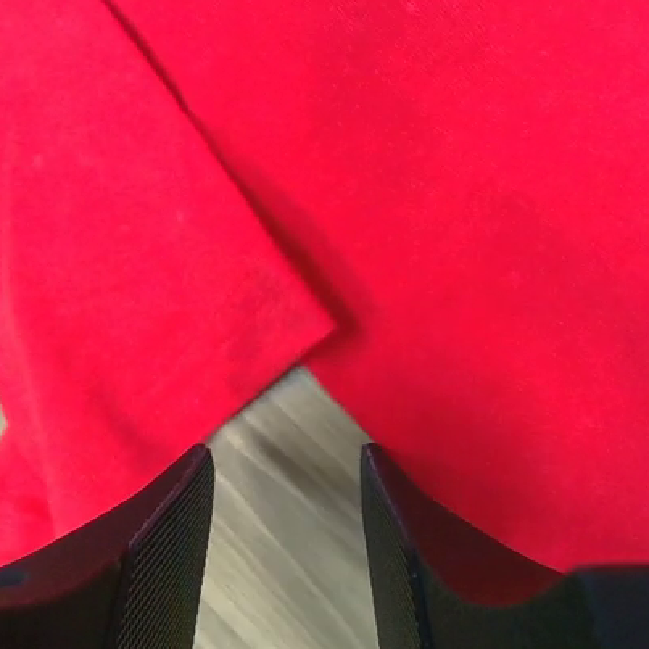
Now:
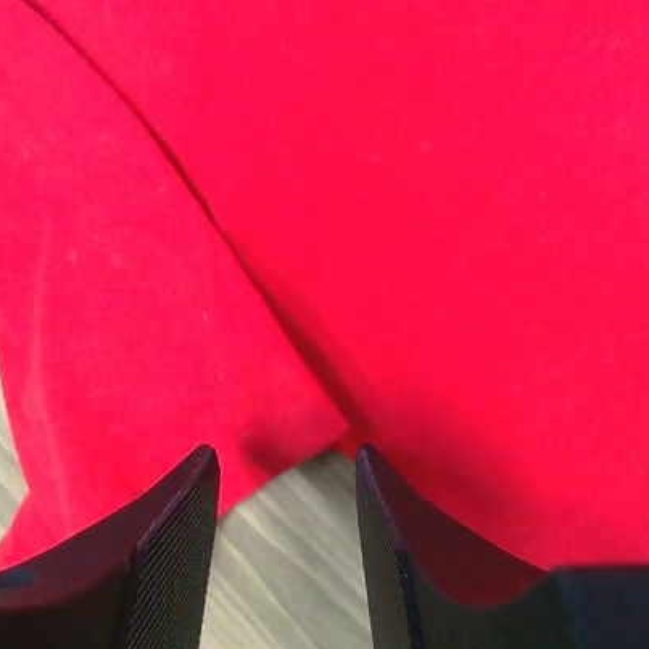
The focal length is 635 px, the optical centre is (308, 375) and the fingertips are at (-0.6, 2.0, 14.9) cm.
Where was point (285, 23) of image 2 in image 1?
out of view
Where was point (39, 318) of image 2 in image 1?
[7, 232]
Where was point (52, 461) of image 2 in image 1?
[25, 386]
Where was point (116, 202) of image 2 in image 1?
[82, 95]
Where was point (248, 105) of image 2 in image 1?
out of view
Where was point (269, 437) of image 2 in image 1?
[251, 347]
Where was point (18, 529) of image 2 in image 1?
out of view
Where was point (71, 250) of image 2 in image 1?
[37, 153]
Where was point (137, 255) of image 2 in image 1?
[106, 153]
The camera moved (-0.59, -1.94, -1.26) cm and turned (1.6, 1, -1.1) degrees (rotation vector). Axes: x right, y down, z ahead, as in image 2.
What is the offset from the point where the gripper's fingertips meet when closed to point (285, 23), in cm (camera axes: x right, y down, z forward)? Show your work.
In image 1: out of view, so can't triangulate
Estimated depth ~ 13.9 cm
Right of the camera = (x - centre x) * depth / focal length = (285 - 308) * 13.9 / 635 = -0.5 cm
Down from the camera = (y - centre y) * depth / focal length = (23 - 375) * 13.9 / 635 = -7.7 cm
From the fingertips = (right, down, depth) - fingertips = (-0.5, -7.7, 13.9) - (-0.6, 2.0, 14.9) = (0.1, -9.7, -1.0) cm
If I closed now, would that point be between the fingertips? no
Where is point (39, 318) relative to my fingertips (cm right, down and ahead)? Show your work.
In image 1: (7, 232)
Lens distortion: small
Corrected for the turn = (7, 232) rotated by (-1.6, -1, 1.1) degrees = (-2, 244)
Disparity in y = 244 - 318 = -74 px
Pixels from centre = 244 - 375 = -131 px
Depth = (focal length * move down - pixels from centre * move ahead) / disparity = (635 * (-1.94) - (-131) * (-1.26)) / (-74) = (-1231.9 - 165.06) / (-74) = -1396.96 / (-74) = 18.9 cm
Right of the camera = (x - centre x) * depth / focal length = (39 - 308) * 18.9 / 635 = -8.0 cm
Down from the camera = (y - centre y) * depth / focal length = (318 - 375) * 18.9 / 635 = -1.7 cm
From the fingertips = (right, down, depth) - fingertips = (-8.0, -1.7, 18.9) - (-0.6, 2.0, 14.9) = (-7.4, -3.7, 4.0) cm
If I closed now, would that point be between the fingertips? no
